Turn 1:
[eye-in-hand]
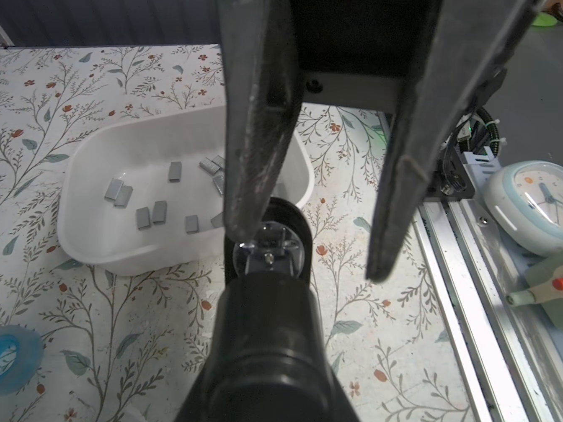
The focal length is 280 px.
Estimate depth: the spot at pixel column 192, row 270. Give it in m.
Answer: 0.296 meters
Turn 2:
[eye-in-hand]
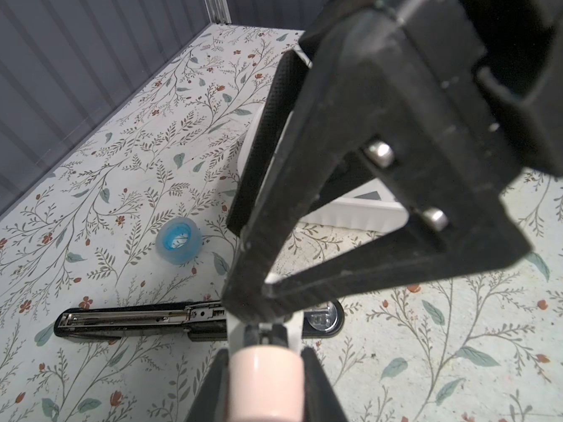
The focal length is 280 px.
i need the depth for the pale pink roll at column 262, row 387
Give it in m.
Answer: 0.071 meters
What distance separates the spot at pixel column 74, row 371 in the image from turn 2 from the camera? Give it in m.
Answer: 0.277 meters
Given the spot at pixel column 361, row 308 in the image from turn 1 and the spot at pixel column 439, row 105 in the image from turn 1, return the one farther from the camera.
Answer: The spot at pixel column 361, row 308 in the image from turn 1
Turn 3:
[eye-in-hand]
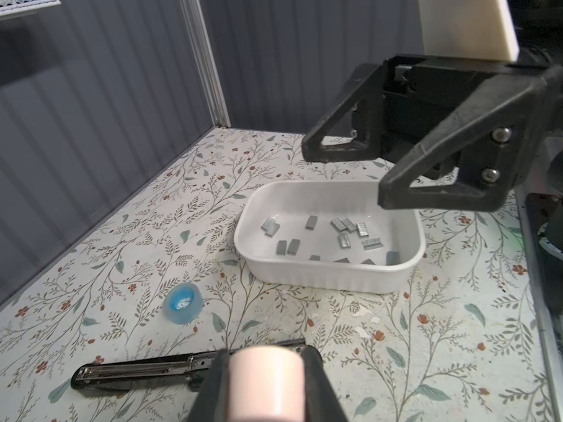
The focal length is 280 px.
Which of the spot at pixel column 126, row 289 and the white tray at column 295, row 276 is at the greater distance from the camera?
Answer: The spot at pixel column 126, row 289
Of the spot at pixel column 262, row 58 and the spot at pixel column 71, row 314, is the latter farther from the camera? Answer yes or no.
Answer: No
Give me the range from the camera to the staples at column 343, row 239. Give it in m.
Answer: 0.450 meters
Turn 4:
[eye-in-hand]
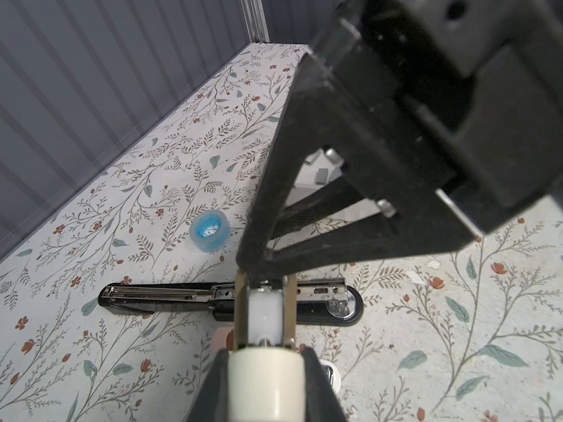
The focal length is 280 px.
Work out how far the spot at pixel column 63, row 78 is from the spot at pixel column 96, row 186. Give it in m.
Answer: 0.178 meters
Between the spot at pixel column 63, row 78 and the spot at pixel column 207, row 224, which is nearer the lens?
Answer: The spot at pixel column 207, row 224
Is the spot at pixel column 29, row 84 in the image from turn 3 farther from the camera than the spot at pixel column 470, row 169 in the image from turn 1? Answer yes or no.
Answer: Yes
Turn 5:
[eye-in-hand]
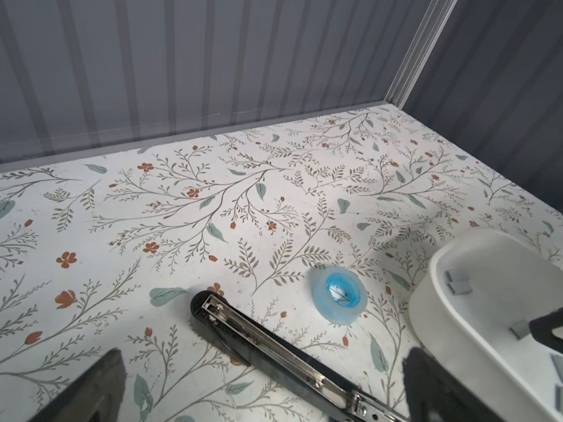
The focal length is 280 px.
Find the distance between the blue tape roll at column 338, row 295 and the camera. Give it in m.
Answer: 0.298 meters
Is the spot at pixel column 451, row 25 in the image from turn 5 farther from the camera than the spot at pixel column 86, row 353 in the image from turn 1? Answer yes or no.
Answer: Yes
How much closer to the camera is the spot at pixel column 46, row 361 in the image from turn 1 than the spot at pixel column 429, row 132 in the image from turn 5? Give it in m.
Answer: 0.403 meters
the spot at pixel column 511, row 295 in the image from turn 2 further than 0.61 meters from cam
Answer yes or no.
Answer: No
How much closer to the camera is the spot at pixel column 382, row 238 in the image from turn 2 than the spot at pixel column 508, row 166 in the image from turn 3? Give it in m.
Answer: 0.065 meters
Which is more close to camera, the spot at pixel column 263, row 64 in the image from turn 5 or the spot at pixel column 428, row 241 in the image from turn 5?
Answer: The spot at pixel column 428, row 241 in the image from turn 5
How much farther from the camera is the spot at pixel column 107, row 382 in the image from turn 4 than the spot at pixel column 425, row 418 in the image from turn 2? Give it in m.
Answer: 0.053 meters
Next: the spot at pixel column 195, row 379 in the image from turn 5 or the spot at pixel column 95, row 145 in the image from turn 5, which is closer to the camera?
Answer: The spot at pixel column 195, row 379 in the image from turn 5
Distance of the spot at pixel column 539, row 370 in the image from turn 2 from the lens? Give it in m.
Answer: 0.240 meters
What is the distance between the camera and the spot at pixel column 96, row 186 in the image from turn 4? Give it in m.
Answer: 0.492 meters
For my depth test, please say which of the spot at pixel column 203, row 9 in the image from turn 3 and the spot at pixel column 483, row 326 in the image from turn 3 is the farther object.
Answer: The spot at pixel column 203, row 9 in the image from turn 3
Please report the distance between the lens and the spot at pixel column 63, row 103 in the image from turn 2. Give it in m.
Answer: 0.475 meters
